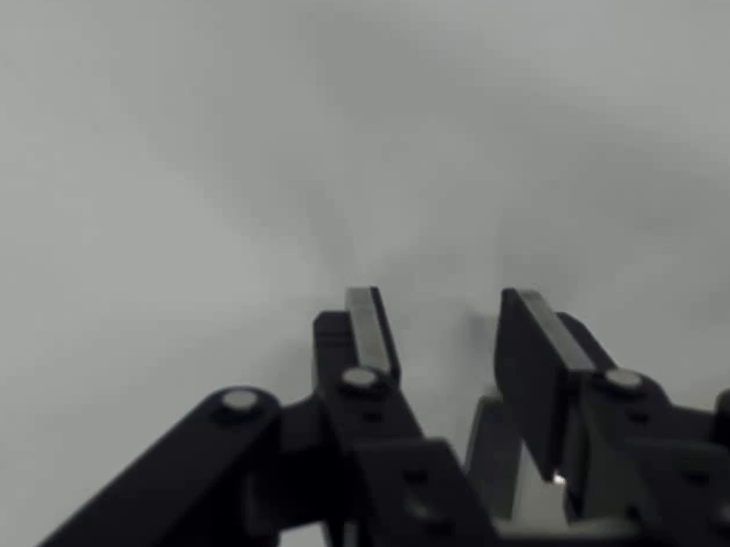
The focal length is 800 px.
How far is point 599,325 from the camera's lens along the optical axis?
0.183m

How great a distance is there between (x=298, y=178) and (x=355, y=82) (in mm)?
24

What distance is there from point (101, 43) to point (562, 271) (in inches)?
4.40

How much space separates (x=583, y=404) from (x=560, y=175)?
0.216 feet

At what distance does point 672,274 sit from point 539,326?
2.01 inches

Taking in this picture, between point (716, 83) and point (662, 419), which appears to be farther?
point (716, 83)

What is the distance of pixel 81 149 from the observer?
0.546 ft

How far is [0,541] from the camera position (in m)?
0.171

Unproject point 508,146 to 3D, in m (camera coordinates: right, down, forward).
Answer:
(0.031, -0.028, 0.178)

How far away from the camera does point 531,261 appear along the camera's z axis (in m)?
0.180

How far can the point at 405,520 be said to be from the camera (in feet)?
0.292

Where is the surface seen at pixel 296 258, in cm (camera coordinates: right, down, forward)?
(-1.5, -0.3, 17.4)

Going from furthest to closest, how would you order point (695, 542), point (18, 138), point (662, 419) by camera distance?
point (18, 138)
point (662, 419)
point (695, 542)

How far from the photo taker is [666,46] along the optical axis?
0.592ft

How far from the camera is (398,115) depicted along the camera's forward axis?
174mm

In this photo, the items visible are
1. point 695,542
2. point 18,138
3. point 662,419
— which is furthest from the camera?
point 18,138

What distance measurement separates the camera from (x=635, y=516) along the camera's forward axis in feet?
0.337

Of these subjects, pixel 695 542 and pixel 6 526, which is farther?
pixel 6 526

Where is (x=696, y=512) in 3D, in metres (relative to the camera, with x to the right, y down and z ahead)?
(0.037, 0.027, 0.095)

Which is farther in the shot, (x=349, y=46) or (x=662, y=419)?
(x=349, y=46)

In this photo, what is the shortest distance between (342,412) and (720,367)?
10.7 cm

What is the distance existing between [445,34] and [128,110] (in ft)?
0.231

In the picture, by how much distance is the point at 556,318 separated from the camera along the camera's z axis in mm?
154
